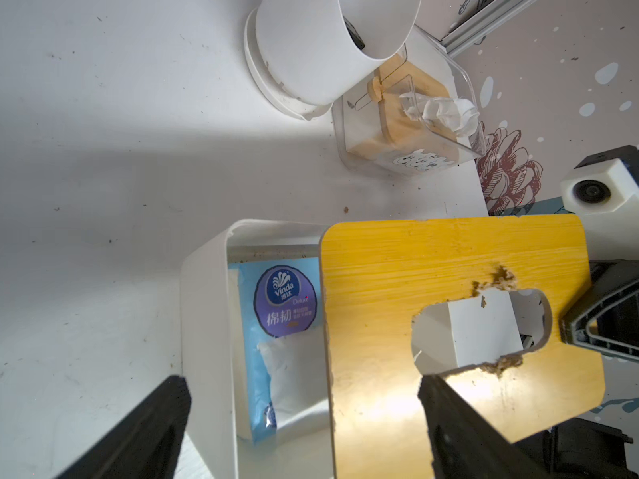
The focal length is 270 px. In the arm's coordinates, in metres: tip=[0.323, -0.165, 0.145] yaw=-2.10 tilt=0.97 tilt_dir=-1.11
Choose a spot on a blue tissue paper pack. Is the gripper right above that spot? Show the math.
Blue tissue paper pack: at (280, 286)
Going straight down, the gripper lands at: (191, 352)
Gap right in the image ≈ 0.030 m
Gap up in the image ≈ 0.040 m
Image right, in the arm's axes = (cos(yaw), sin(yaw)) = (cos(-2.10), sin(-2.10)) = (-0.505, -0.863)
Image up, in the arm's axes = (-sin(yaw), cos(yaw)) = (0.863, -0.505)
Move = gap right × image right + gap up × image up = 0.030 × (-0.505, -0.863) + 0.040 × (0.863, -0.505) = (0.019, -0.046) m
Target = tip + move = (0.323, -0.165) + (0.019, -0.046) = (0.342, -0.211) m
Distance to move = √(0.019² + (-0.046)²) = 0.050 m
Lined up (within 0.02 m)? 0.050 ≥ 0.02, so no
